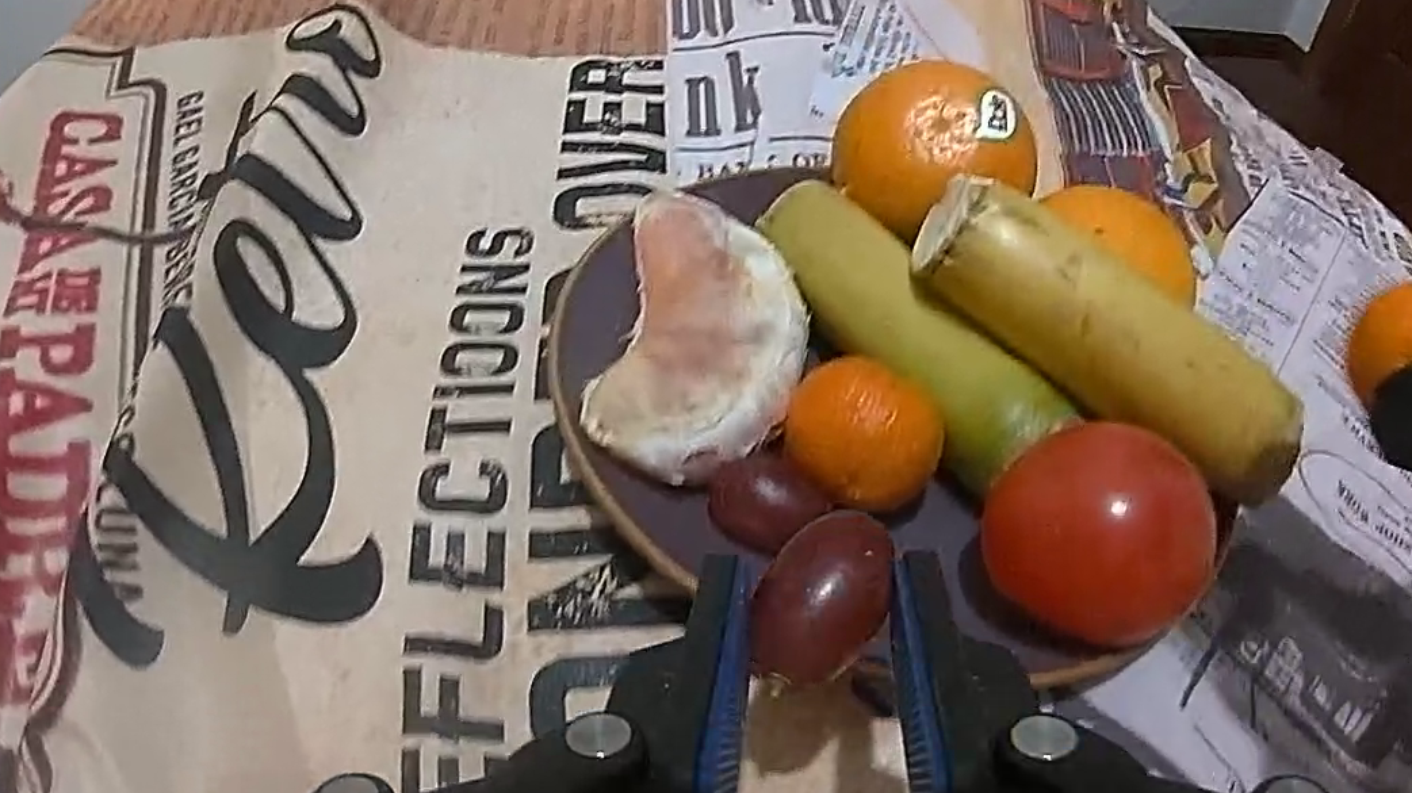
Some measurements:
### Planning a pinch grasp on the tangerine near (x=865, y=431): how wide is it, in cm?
3.7 cm

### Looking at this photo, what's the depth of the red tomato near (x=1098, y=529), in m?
0.154 m

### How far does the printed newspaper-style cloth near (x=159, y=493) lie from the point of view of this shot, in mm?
164 mm

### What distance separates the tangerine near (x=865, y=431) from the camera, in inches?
7.2 in

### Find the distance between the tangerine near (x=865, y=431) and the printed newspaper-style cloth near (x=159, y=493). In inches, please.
7.3 in

